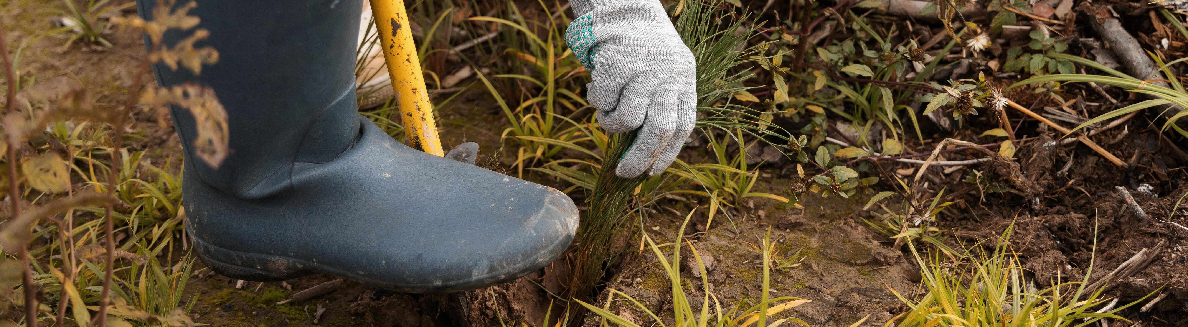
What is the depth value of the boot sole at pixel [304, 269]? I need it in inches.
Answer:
23.8
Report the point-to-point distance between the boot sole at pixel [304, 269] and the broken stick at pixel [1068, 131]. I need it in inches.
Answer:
27.2
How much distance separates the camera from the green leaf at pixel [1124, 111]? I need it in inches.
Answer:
28.9
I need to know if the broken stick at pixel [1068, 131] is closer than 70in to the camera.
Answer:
Yep.
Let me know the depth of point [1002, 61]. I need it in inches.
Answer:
33.6
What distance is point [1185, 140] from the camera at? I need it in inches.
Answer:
29.9
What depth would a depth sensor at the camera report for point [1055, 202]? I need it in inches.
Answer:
30.0
